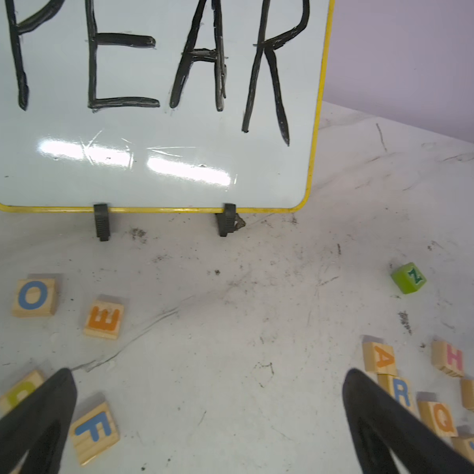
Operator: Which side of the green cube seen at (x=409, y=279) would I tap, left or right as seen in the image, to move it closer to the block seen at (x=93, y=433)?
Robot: right
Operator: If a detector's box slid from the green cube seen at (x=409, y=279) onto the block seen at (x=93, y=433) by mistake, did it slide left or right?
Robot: left
